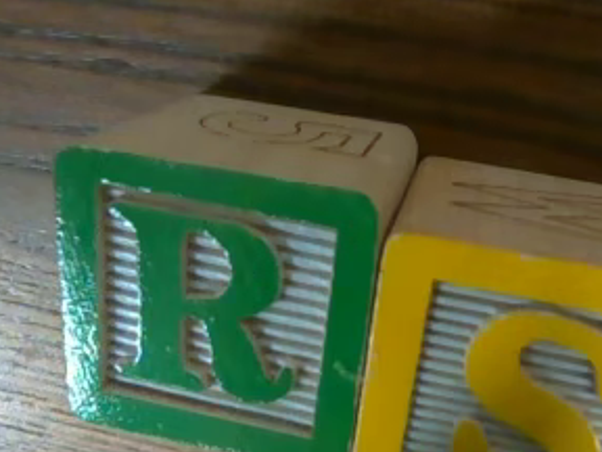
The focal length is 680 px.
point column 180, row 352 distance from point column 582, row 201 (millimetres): 45
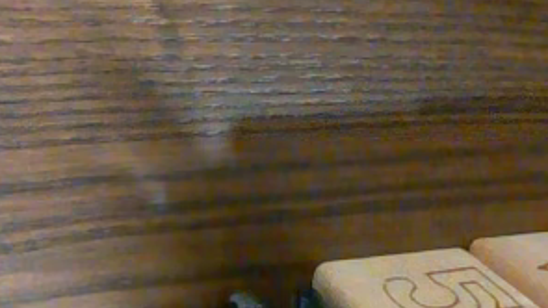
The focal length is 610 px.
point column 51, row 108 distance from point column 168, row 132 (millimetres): 16
